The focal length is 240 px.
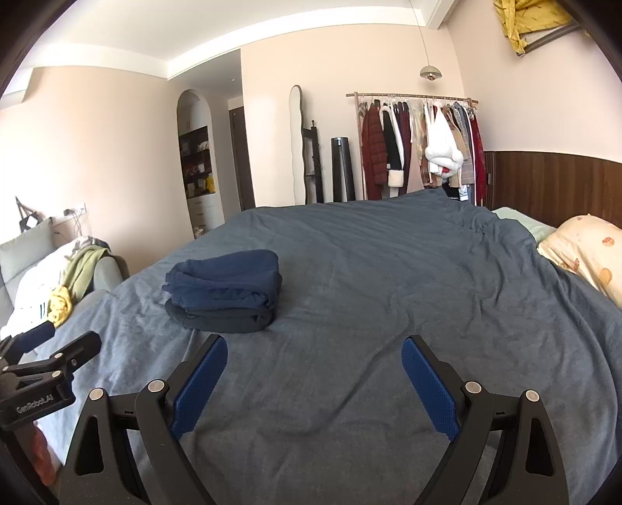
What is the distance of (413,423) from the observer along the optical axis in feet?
0.743

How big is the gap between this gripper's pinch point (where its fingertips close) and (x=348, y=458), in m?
0.180

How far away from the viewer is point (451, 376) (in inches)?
2.93

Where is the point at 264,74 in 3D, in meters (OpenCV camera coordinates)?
(-0.453, -1.740, 1.644)

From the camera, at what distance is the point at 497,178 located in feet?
4.046

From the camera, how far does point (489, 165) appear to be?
1299 mm

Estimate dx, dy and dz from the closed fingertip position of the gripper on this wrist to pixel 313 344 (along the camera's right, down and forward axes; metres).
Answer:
(-0.003, 0.097, 0.270)

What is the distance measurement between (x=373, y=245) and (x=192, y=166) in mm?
3771

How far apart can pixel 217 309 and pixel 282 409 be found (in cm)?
25.6

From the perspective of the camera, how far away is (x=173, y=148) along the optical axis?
2158 mm

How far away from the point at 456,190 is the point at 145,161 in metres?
2.754

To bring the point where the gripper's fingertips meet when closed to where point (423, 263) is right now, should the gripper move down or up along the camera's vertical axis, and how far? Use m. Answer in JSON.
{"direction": "up", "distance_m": 0.046}

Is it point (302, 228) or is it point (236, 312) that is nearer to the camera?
point (236, 312)

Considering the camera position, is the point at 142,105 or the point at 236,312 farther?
the point at 142,105

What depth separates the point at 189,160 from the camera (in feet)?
11.087

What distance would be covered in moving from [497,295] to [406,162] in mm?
1268

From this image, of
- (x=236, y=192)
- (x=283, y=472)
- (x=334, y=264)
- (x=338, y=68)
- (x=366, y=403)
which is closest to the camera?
(x=283, y=472)

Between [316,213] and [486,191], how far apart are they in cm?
128.9

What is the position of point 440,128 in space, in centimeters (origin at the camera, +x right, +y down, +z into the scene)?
(82.8, -91.1, 124.3)

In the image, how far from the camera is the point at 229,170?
11.015 feet

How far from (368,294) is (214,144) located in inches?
136.42

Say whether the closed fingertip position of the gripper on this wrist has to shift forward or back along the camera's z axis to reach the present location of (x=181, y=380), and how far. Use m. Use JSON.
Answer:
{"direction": "back", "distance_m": 0.057}

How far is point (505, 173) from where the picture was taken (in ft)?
3.679

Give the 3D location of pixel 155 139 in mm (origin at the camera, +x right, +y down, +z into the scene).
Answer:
(-1658, -1323, 1851)

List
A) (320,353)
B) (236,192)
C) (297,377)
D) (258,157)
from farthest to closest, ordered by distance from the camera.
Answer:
1. (236,192)
2. (258,157)
3. (320,353)
4. (297,377)

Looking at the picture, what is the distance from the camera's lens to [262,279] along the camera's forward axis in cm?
47.1

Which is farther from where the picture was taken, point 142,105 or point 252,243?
point 142,105
